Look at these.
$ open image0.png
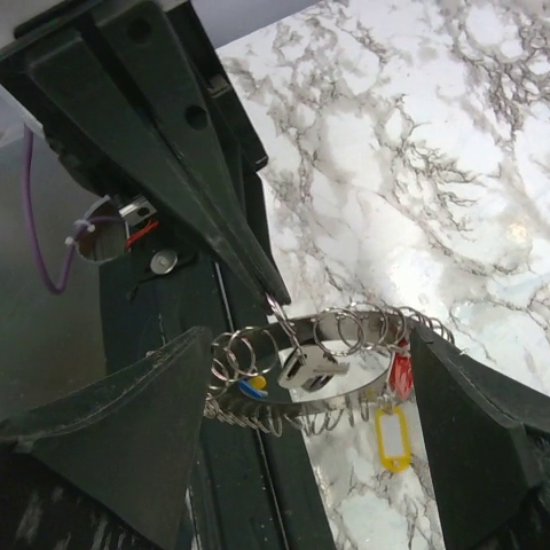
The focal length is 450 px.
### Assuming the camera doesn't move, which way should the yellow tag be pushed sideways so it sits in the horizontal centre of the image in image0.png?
left

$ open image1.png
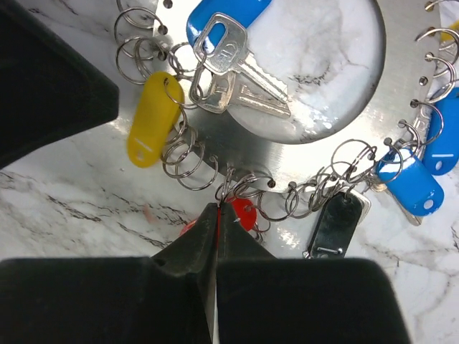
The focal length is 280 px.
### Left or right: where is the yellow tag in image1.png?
left

